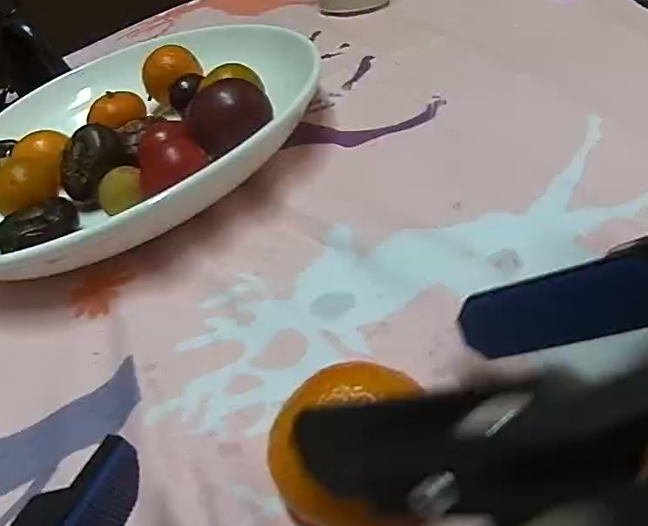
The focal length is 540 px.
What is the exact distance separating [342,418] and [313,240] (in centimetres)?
13.3

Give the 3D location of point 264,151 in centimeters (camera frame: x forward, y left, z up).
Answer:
(22.8, 2.6, 4.9)

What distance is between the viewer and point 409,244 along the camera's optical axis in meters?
0.205

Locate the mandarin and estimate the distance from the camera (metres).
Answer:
(350, 386), 0.127 metres

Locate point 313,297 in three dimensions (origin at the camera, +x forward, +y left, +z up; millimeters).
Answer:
(193, 4, -12)

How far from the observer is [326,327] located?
182 millimetres

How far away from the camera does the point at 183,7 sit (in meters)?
0.580

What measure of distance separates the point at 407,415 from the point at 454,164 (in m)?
0.184

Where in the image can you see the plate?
[112, 257]

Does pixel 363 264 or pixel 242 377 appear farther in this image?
pixel 363 264

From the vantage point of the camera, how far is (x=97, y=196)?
0.761ft

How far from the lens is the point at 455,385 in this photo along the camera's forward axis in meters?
0.156

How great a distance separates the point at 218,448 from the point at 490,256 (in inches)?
4.65

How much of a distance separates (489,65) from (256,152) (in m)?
0.177

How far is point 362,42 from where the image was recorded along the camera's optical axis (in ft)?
1.219

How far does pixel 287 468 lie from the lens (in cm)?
11.6

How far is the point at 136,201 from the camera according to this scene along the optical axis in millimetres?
228

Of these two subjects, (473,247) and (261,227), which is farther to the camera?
(261,227)

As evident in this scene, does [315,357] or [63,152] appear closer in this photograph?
[315,357]
